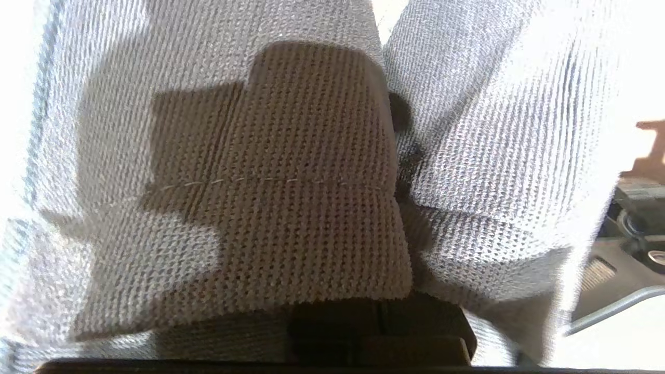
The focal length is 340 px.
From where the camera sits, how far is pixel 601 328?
26.2 cm

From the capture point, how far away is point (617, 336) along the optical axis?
0.262 m

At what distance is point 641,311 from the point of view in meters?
0.252

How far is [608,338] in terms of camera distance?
265 mm

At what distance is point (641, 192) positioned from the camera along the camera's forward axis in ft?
1.247
